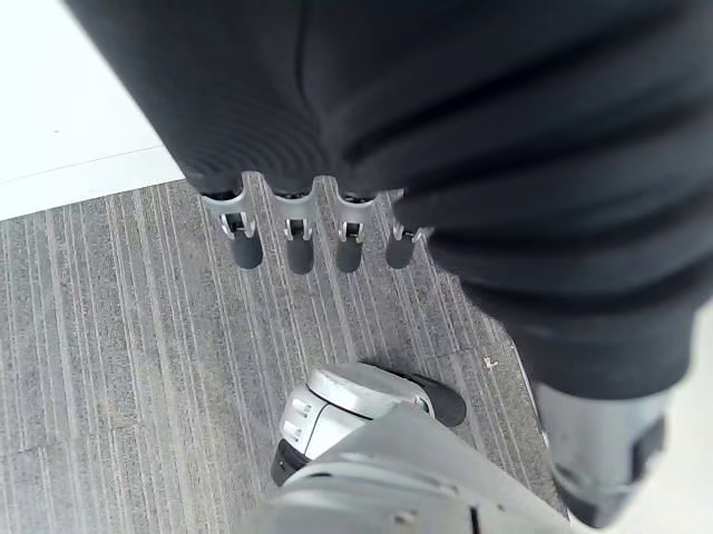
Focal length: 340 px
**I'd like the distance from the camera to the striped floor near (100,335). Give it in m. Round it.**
~0.55 metres

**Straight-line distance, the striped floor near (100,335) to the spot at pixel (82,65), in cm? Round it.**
~39 centimetres

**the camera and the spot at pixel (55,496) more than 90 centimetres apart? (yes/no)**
No

